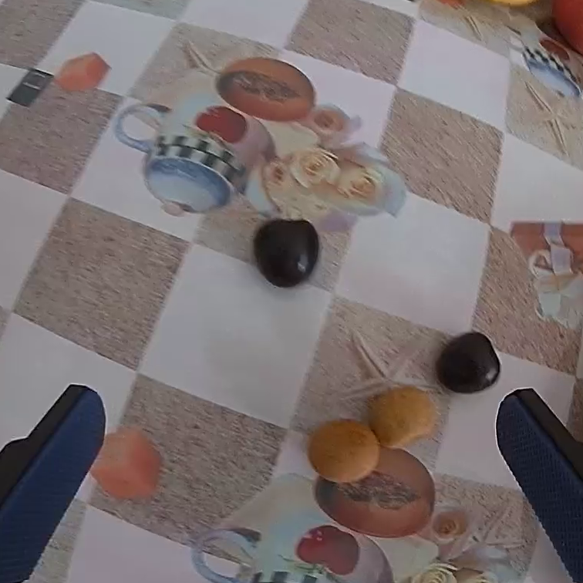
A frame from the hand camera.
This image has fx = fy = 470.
For a two-finger grasp, how wide is the dark fruit located at [286, 244], in centimeters? Roughly is fine. Spell it out.
Answer: Three centimetres
Where along the depth axis is the dark fruit located at [286, 244], counting from the camera, in centimeters? Roughly is fine. Spell it out.
Answer: Nineteen centimetres
